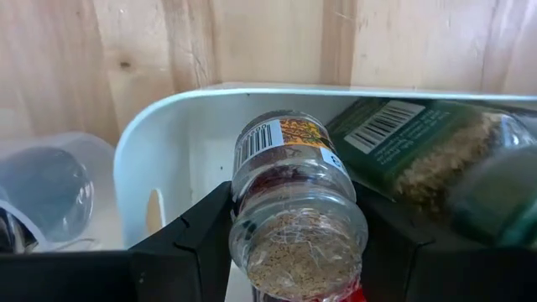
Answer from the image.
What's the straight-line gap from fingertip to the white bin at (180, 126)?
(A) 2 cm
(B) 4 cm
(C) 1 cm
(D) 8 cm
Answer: (D)
